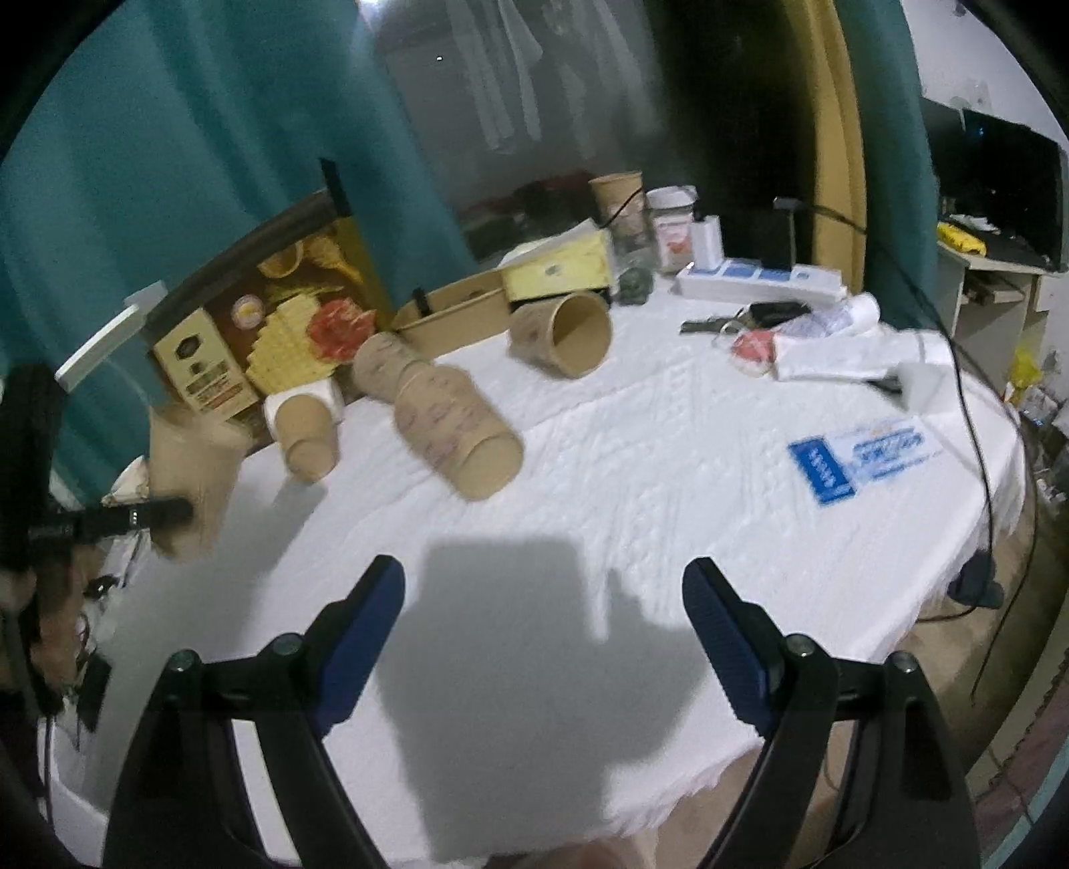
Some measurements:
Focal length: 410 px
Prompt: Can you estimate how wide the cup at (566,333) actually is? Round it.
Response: 0.10 m

